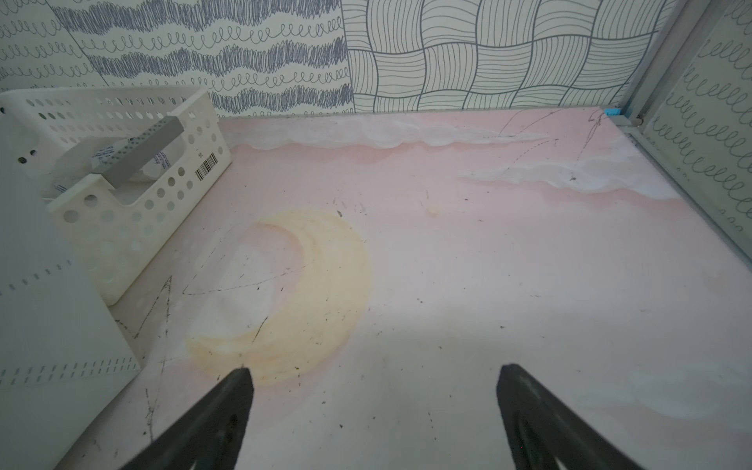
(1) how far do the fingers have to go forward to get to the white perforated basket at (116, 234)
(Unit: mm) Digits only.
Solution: 117
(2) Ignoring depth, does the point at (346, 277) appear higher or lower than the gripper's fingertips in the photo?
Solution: higher
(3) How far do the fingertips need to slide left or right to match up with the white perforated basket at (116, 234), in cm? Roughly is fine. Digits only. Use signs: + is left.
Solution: 20
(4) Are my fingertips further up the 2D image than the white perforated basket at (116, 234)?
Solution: no
